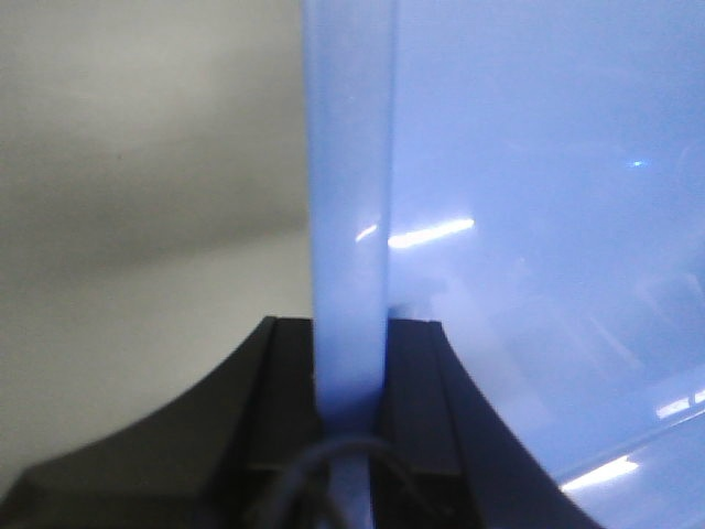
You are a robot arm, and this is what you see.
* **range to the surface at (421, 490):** 0.069 meters
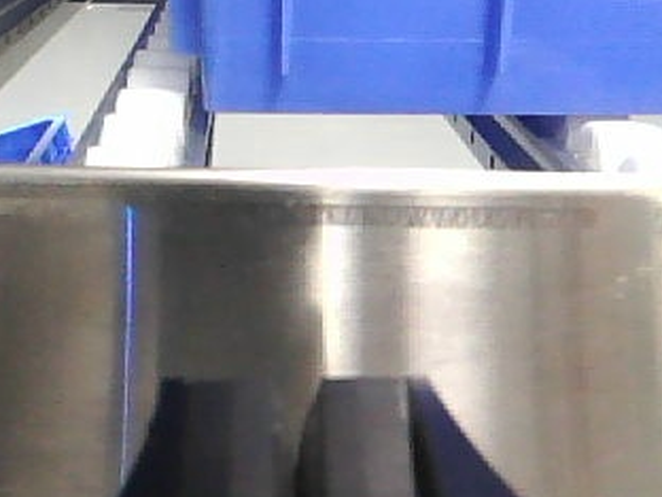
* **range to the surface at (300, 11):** 0.306 meters
